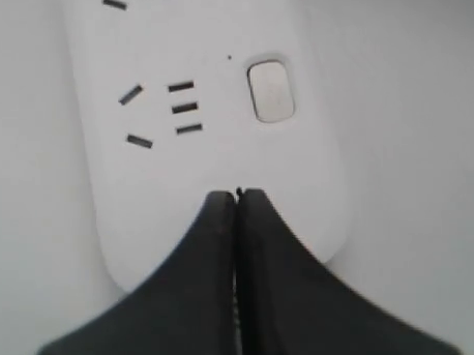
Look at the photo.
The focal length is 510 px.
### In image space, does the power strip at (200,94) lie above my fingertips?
yes

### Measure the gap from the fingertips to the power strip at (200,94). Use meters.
0.046

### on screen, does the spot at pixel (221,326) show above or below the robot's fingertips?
below

